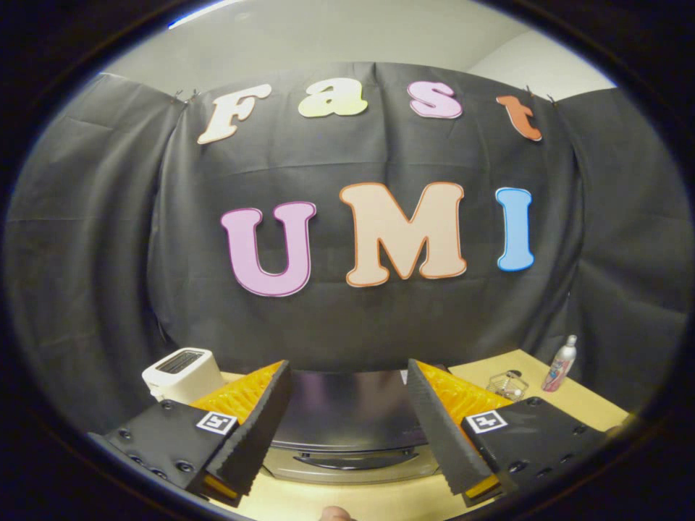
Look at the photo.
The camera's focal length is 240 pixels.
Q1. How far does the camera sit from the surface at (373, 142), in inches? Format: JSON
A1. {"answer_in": 24.5}

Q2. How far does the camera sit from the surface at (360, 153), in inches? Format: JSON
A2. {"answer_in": 24.7}

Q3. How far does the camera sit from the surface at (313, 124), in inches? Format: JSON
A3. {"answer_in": 24.6}

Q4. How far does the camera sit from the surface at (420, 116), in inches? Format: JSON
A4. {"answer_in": 24.5}

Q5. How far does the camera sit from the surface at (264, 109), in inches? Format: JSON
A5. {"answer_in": 24.7}

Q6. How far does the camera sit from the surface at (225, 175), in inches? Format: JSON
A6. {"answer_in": 25.1}

